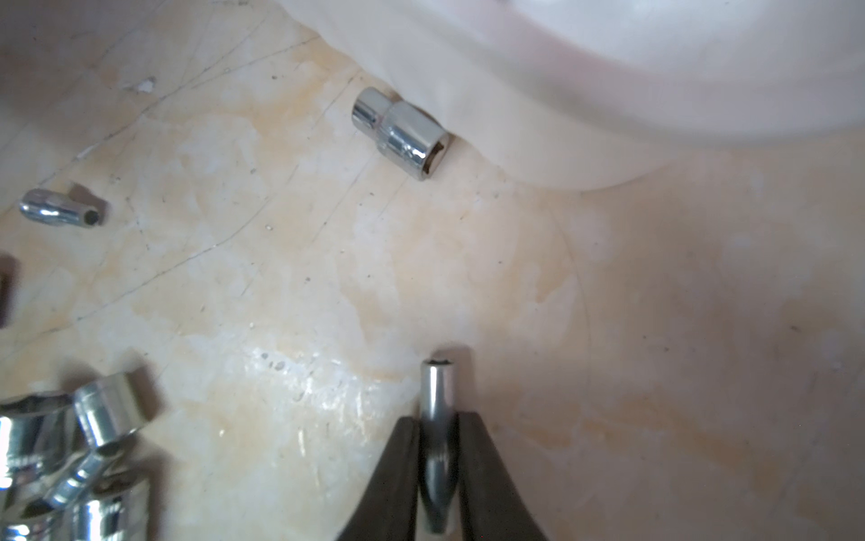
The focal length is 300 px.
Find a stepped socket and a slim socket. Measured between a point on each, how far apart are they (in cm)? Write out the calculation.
Stepped socket: at (399, 134), depth: about 9.1 cm
Slim socket: at (436, 388), depth: about 8.9 cm
Offset in the image plane: about 7.1 cm
Depth offset = 9.1 - 8.9 = 0.2 cm
Straight-line distance = sqrt(offset in the image plane^2 + depth offset^2) = sqrt(7.1^2 + 0.2^2) = 7.1 cm
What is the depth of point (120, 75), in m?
0.118
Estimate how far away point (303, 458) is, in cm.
10.3
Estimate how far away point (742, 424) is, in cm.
9.4
